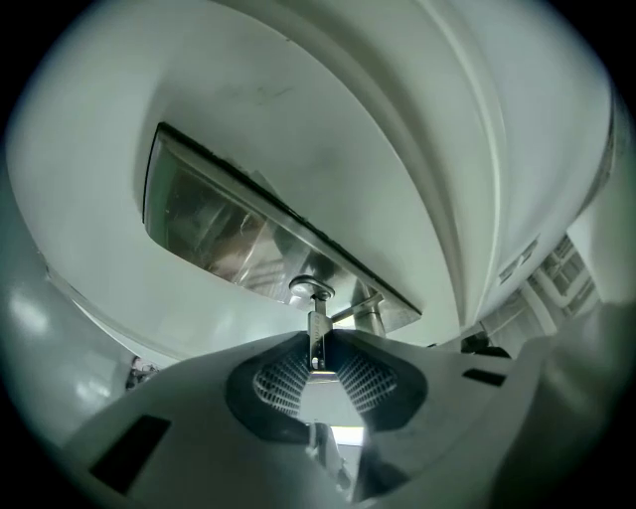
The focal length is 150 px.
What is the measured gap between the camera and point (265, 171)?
0.073 metres

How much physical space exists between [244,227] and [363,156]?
0.078m

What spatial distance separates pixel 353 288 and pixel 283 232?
74 mm

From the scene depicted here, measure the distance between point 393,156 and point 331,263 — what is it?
0.255 feet

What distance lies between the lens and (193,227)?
8.3cm

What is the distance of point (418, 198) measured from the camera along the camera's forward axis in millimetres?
77

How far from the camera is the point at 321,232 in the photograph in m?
0.100

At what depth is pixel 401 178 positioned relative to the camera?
2.72 inches

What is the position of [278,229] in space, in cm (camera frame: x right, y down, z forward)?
(-2.6, -1.7, 9.3)

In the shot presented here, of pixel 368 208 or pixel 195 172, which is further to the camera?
pixel 368 208

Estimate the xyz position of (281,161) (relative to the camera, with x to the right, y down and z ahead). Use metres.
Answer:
(-0.020, -0.049, 0.071)

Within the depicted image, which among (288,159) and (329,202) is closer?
(288,159)

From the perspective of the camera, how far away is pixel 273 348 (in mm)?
77

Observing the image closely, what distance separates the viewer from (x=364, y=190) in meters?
0.088

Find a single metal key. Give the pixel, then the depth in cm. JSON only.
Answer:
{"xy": [318, 323], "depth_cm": 10.9}

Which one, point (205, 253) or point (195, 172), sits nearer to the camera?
point (195, 172)

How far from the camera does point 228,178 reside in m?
0.071

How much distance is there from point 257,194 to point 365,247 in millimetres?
81
